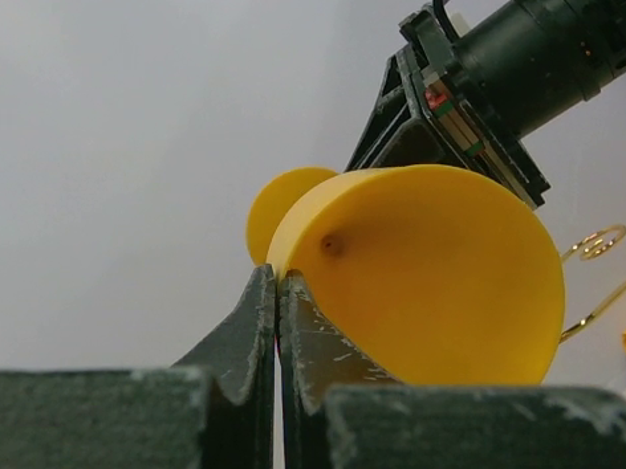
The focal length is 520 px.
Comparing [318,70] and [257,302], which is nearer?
[257,302]

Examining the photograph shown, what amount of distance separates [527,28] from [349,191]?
13.5 centimetres

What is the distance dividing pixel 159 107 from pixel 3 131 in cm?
20.5

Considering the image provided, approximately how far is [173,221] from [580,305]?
21.60 inches

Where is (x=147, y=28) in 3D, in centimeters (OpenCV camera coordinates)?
(-22.3, -27.8, 67.4)

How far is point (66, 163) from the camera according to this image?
0.650 metres

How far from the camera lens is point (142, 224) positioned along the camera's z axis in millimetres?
658

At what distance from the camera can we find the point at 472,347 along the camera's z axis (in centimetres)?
17.0

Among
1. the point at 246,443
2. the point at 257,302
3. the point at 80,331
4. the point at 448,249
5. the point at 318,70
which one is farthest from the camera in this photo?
the point at 318,70

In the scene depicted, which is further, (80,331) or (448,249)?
(80,331)

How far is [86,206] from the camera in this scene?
65.0 centimetres

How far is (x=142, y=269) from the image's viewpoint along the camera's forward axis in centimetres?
65.5

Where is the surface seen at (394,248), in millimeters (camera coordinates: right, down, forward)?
(27, 5, 177)

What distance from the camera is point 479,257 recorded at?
0.164 meters

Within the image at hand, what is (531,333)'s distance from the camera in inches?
6.16

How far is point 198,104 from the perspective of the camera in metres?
0.676

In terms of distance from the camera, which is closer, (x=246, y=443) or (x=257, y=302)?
(x=246, y=443)

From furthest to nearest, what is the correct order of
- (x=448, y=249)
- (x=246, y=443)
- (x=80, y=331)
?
1. (x=80, y=331)
2. (x=448, y=249)
3. (x=246, y=443)

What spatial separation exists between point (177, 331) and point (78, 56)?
38.8 cm

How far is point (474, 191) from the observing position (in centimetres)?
14.7

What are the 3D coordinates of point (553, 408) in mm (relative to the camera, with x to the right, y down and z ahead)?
(15, 11, 34)

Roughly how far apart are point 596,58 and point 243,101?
20.44 inches

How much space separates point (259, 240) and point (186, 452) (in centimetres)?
25.9
